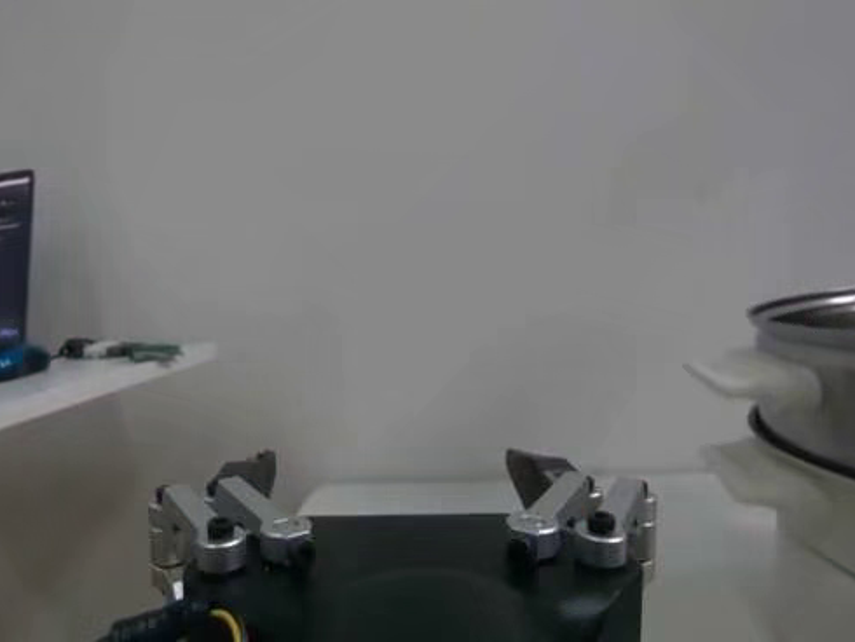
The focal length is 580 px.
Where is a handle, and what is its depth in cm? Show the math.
Position in the image: (747, 374)
Opposite edges: (686, 363), (820, 388)
Apparent span = √((820 - 686)² + (388 - 363)²) = 136 px
Actual span ≈ 7.6 cm
Distance from the camera = focal length × actual span / apparent span = 580 × 7.6 / 136 = 32.4 cm
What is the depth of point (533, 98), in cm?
68.9
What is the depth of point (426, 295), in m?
0.741
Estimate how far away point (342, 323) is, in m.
0.770
